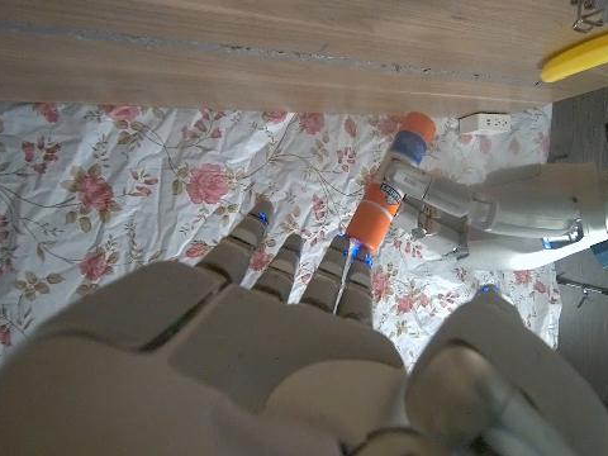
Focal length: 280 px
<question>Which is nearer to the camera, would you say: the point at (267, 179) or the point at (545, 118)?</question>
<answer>The point at (267, 179) sits closer.</answer>
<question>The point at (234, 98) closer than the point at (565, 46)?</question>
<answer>nope</answer>
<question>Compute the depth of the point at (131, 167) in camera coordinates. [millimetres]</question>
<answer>It's roughly 600 millimetres from the lens.</answer>
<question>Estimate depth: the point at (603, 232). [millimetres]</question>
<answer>It's roughly 165 millimetres from the lens.</answer>
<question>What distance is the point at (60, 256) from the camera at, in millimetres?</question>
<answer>Estimated at 588 millimetres.</answer>
